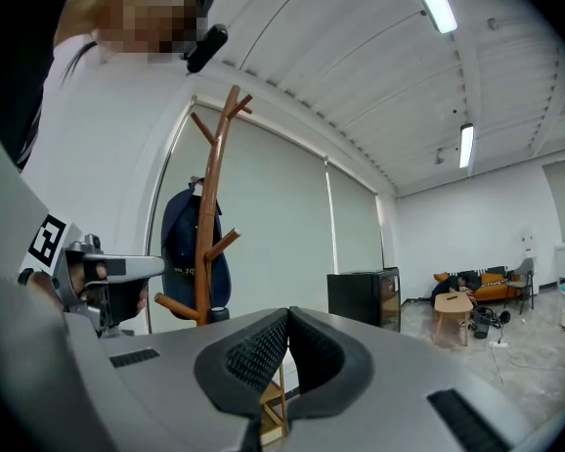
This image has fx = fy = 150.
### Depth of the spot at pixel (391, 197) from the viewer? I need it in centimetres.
318.6 cm

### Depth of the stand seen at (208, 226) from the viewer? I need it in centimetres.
28.3 cm

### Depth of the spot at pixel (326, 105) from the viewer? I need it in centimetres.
151.8 cm

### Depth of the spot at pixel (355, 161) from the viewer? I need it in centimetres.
224.8 cm

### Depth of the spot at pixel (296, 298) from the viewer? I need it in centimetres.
130.5 cm

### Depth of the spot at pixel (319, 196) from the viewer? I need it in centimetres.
179.5 cm

